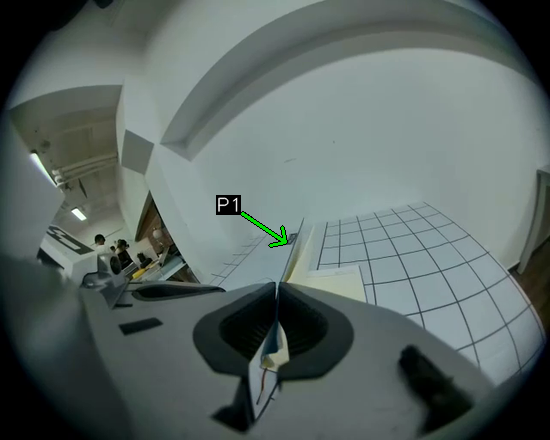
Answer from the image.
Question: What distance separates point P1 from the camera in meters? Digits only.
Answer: 0.501

